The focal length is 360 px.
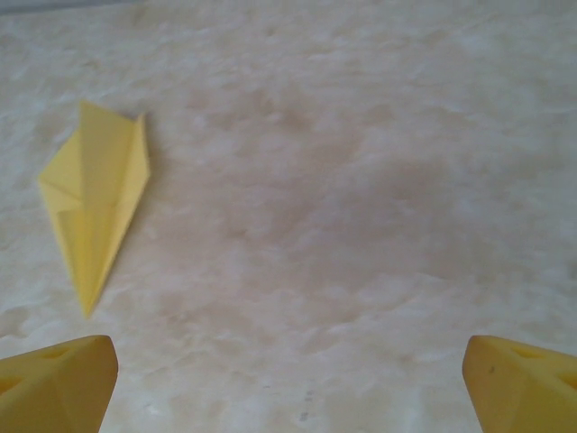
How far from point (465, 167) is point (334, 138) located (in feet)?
0.41

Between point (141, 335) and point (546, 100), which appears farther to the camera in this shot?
point (546, 100)

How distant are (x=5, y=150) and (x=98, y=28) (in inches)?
7.87

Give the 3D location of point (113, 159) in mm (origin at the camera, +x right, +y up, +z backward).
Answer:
(-171, 60, -344)

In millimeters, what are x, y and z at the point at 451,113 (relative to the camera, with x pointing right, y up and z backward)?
(159, 105, -344)

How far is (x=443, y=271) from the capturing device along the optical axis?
283 millimetres

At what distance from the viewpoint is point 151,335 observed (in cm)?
29.0

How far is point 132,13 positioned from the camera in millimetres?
469

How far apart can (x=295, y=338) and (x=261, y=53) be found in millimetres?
316

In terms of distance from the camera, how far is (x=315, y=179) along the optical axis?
0.33 m

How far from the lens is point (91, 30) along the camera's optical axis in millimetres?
464

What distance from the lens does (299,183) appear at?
0.33 m

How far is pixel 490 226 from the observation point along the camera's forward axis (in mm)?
293

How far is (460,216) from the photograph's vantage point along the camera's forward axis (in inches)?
11.82

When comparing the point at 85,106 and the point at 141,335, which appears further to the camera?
the point at 85,106

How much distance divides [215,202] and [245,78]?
0.15 meters

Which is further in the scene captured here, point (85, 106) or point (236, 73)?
point (236, 73)

